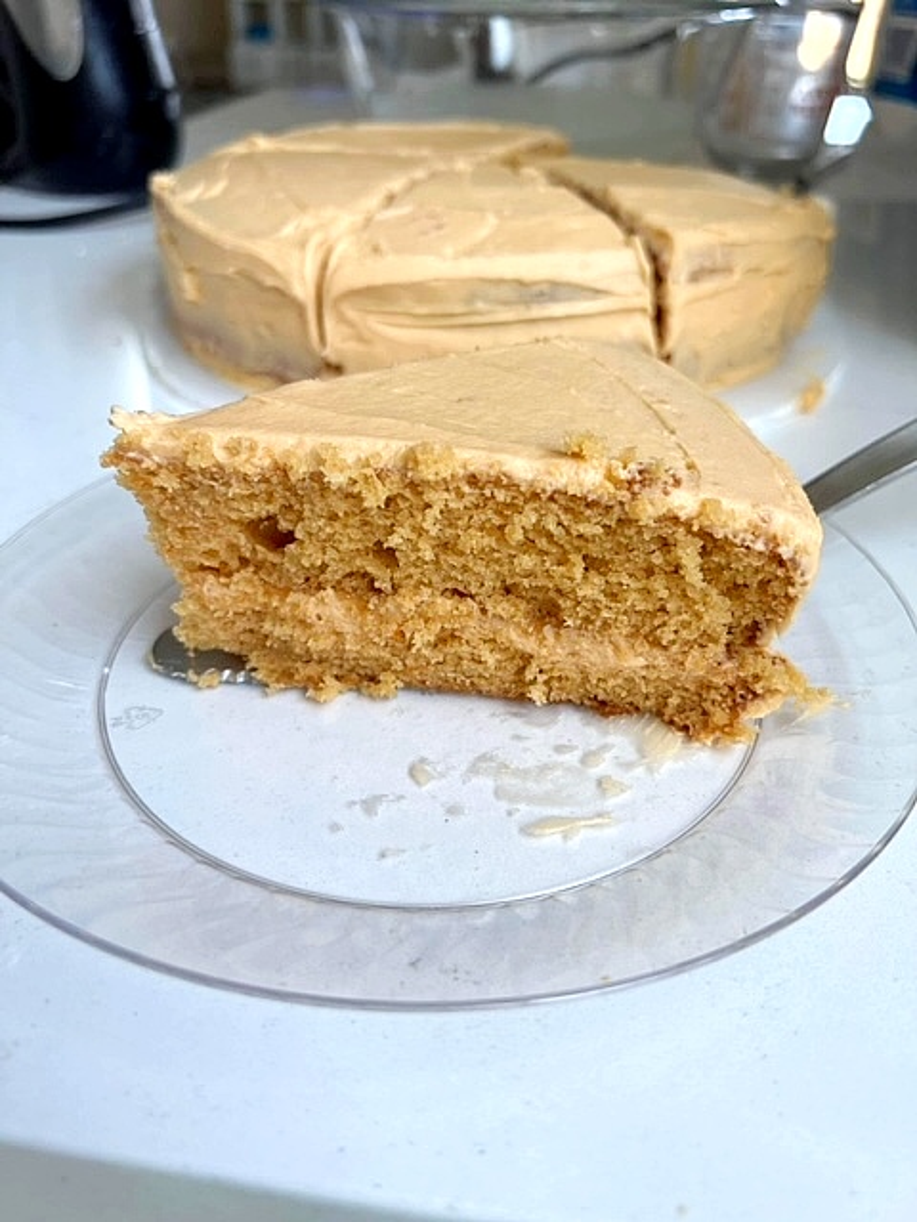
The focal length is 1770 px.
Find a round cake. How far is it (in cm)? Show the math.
Location: (478, 254)
Edges: (163, 243), (828, 266)
Span in pixels = √((828 - 163)² + (266 - 243)²) = 665 px
True span ≈ 17.7 cm
Distance = focal length · true span / span in pixels = 1770 · 17.7 / 665 = 47.1 cm
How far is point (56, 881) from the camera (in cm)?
31.2
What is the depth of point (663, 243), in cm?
46.2
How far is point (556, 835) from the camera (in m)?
0.33
